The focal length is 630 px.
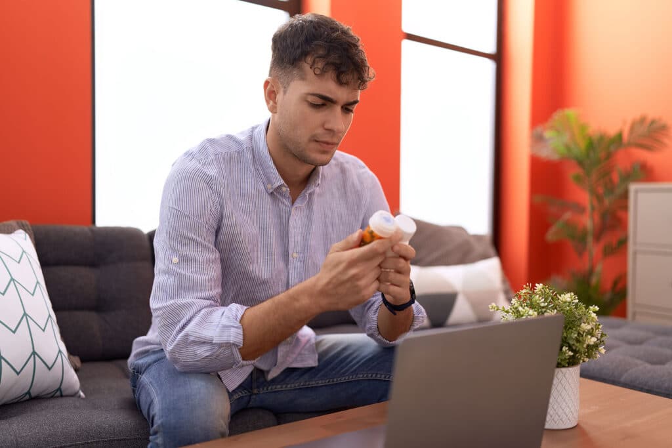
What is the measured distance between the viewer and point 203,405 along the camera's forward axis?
126cm

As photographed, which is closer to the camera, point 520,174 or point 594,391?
point 594,391

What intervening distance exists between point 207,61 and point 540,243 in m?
2.79

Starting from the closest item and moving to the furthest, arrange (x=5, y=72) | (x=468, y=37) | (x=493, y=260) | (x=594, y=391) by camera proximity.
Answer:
1. (x=594, y=391)
2. (x=5, y=72)
3. (x=493, y=260)
4. (x=468, y=37)

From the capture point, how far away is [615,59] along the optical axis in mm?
4348

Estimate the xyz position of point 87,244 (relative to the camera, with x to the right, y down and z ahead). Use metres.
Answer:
(-0.84, 0.07, 2.13)

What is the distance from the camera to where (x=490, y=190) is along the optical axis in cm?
462

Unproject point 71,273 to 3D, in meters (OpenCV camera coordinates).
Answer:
(-0.86, 0.16, 2.07)

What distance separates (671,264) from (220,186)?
121 inches

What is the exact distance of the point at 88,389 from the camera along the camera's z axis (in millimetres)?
1725

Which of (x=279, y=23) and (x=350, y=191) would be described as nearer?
(x=350, y=191)

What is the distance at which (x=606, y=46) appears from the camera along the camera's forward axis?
440 cm

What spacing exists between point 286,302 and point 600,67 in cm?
393

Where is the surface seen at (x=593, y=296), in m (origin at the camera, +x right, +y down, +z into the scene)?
(1.65, 0.46, 4.04)

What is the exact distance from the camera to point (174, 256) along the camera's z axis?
54.0 inches

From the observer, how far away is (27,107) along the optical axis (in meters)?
2.37

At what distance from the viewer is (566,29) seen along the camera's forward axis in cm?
462

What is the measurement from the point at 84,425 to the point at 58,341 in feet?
1.11

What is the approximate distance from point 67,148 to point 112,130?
34 centimetres

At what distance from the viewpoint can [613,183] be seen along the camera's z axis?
416 centimetres

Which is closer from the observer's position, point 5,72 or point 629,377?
point 629,377

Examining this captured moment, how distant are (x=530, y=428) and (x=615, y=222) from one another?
366cm

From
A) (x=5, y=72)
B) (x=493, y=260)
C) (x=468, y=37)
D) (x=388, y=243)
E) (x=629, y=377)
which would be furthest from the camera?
(x=468, y=37)
